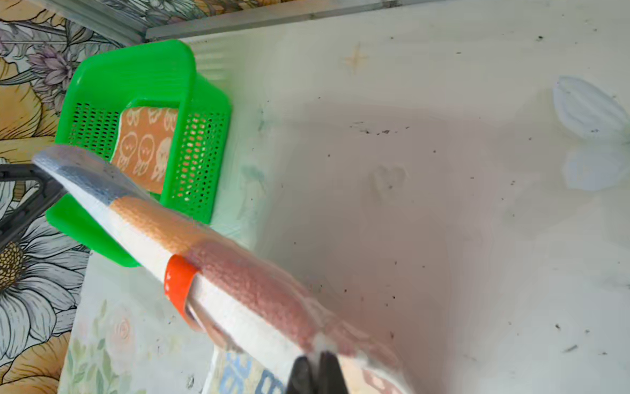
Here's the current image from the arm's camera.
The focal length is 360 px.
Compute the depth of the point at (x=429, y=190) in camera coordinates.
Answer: That's 32.7 centimeters.
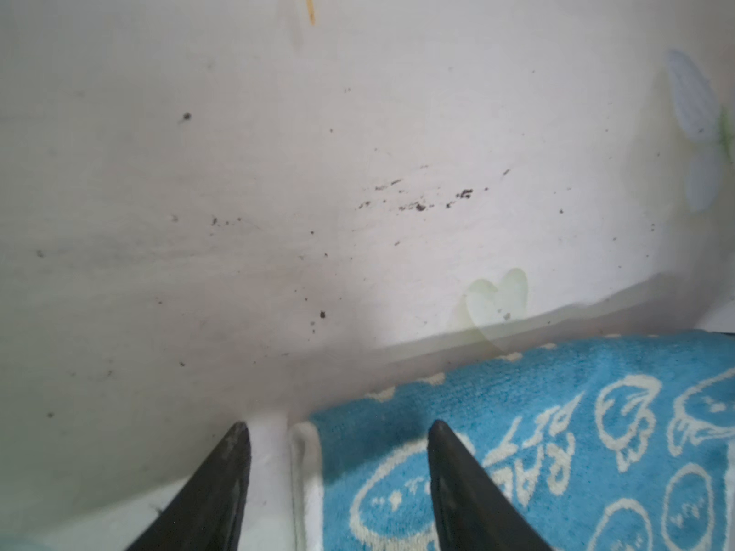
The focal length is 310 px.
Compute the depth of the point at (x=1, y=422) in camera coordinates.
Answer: That's 7.1 centimeters.
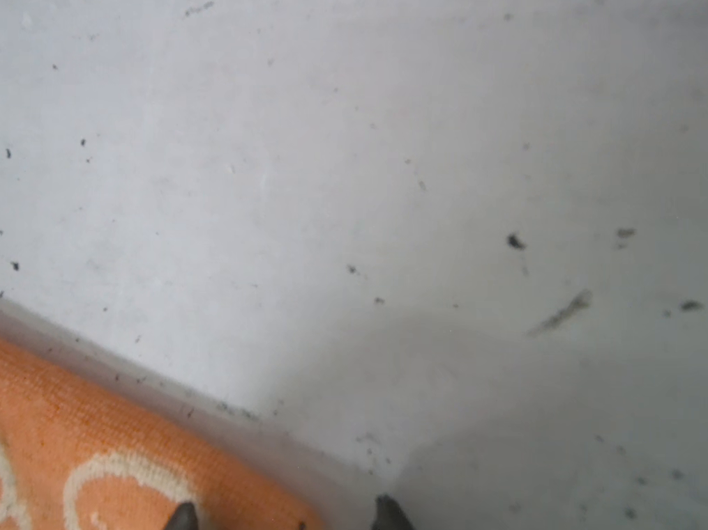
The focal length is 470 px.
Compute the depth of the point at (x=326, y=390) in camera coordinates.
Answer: That's 10.0 centimeters.
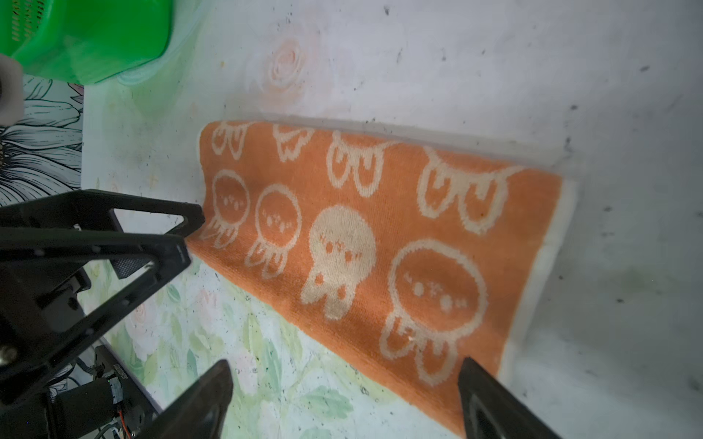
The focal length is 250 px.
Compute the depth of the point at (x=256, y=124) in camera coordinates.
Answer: That's 18.4 centimeters.
